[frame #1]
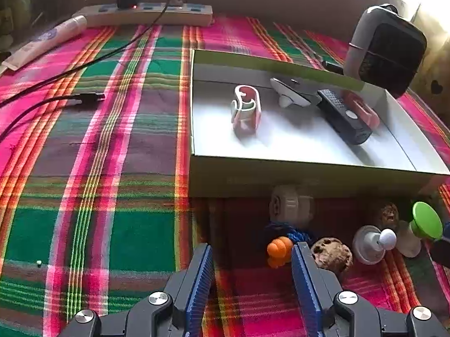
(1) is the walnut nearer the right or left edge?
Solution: Right.
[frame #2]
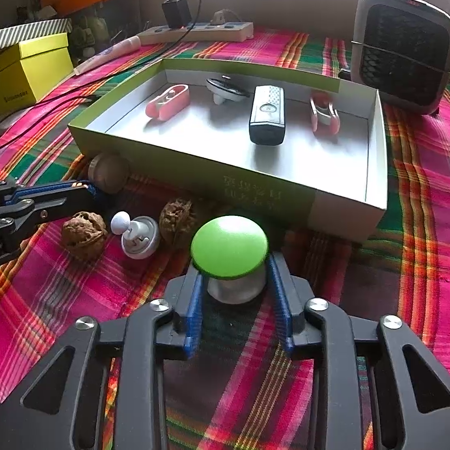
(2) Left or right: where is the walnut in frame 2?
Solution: Left.
